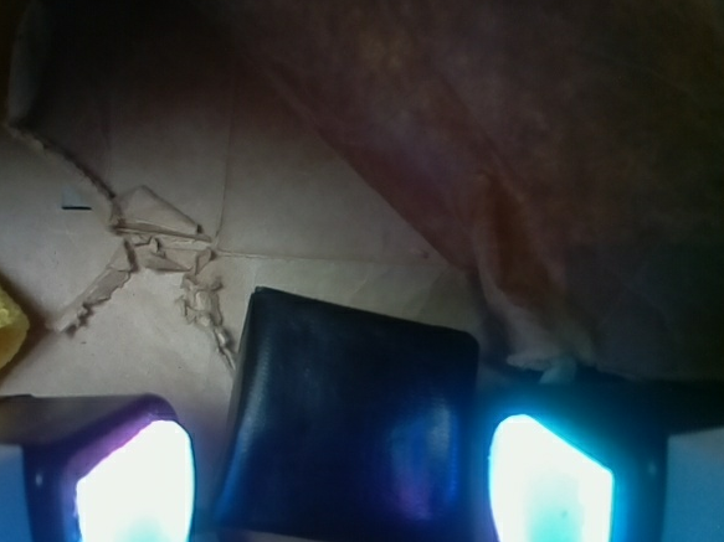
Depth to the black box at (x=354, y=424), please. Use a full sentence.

Measured from the camera, the black box at (x=354, y=424) is 77 millimetres away.

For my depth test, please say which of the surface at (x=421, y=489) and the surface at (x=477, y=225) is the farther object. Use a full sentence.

Of the surface at (x=421, y=489) and the surface at (x=477, y=225), the one with the larger depth is the surface at (x=477, y=225).

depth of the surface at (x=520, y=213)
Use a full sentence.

From the lens, the surface at (x=520, y=213) is about 107 millimetres away.

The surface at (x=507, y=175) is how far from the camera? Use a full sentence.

The surface at (x=507, y=175) lies at roughly 108 millimetres from the camera.

